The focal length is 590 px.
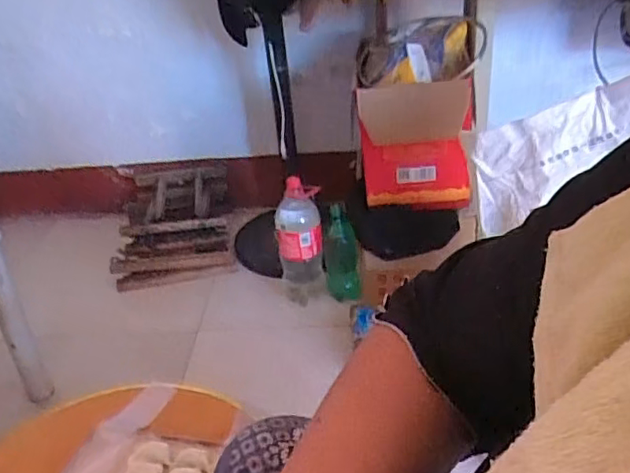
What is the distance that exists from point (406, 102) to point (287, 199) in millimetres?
357

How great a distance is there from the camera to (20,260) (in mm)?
1495

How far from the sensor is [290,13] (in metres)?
1.293

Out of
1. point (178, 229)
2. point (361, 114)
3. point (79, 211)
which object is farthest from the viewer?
point (79, 211)

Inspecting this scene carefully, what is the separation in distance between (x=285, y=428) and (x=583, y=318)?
0.356m

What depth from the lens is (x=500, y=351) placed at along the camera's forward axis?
15.09 inches

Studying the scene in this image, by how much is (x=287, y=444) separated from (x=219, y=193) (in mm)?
1442

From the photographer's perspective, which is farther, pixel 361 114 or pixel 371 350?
pixel 361 114

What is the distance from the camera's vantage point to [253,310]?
1.465 m

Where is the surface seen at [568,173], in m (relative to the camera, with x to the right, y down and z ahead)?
(0.345, -0.085, 0.796)

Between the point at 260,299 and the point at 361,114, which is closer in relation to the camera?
the point at 361,114

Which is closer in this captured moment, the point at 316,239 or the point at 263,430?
the point at 263,430

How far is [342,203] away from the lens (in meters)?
1.330

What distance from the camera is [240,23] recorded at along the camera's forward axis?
1410 millimetres

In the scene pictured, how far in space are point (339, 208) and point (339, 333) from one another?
296 mm

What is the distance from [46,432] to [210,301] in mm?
592

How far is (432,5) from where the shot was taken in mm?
1233

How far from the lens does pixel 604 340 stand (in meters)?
0.224

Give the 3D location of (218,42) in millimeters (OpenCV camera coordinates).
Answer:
(-258, -517, 1578)

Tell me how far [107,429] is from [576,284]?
0.850 m

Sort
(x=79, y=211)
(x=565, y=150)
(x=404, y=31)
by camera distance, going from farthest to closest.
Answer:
1. (x=79, y=211)
2. (x=404, y=31)
3. (x=565, y=150)

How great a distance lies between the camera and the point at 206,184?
1.919m

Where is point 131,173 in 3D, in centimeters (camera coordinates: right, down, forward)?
(-59.2, -20.4, 190.5)
